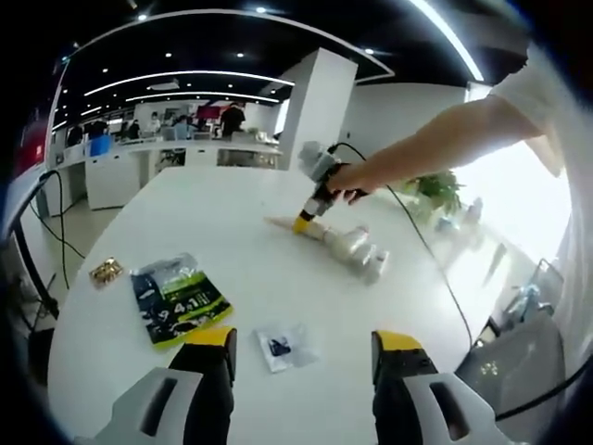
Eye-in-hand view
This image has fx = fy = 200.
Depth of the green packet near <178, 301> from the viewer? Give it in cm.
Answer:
It's roughly 21.0 centimetres from the lens.
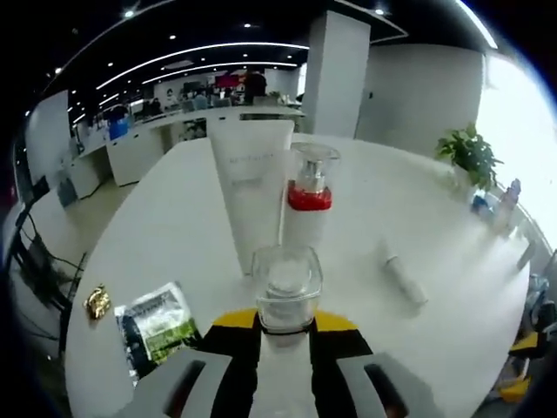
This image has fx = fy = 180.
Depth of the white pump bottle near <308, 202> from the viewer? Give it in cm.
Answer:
It's roughly 14.8 centimetres from the lens.
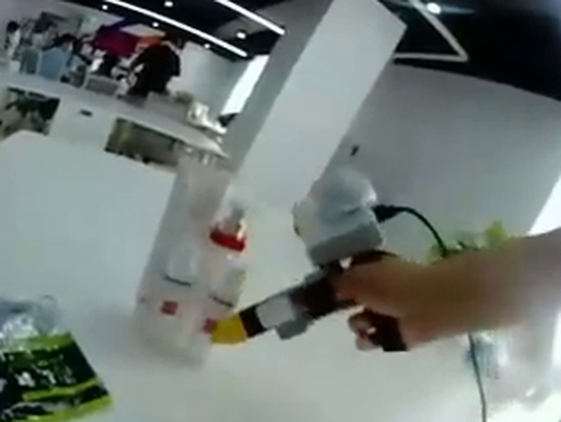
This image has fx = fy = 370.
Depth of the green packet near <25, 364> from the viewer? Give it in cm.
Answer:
It's roughly 23.2 centimetres from the lens.
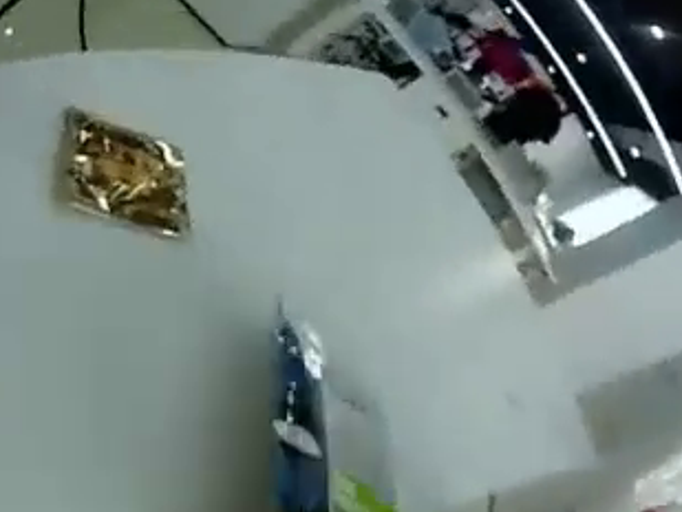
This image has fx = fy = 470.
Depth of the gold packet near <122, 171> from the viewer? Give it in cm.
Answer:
It's roughly 18.7 centimetres from the lens.
